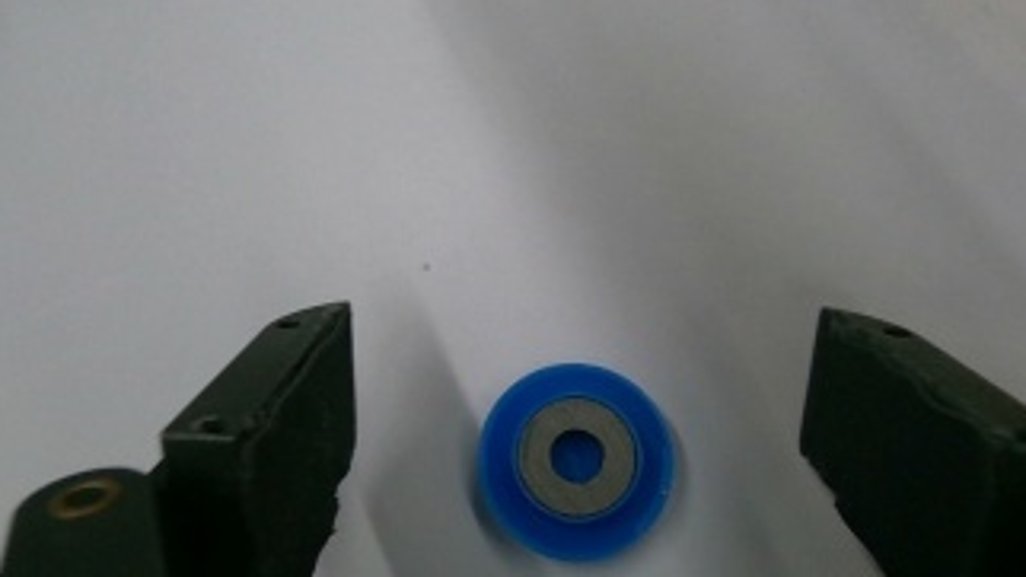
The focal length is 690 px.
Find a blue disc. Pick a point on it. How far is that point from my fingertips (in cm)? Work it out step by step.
Where the fingertips would meet: pixel (566, 349), depth ≈ 11.2 cm
Blue disc: pixel (584, 537), depth ≈ 9.9 cm
Forward = object depth - fingertip depth = 9.9 - 11.2 = -1.3 cm
Right of the fingertips ≈ 0.2 cm
Down from the fingertips ≈ 2.6 cm
Total distance = √(forward² + right² + down²) = √((-1.3)² + 0.2² + 2.6²) = 2.9 cm
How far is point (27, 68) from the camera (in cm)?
14.2
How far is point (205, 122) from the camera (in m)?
0.136
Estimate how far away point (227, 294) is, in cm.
12.2
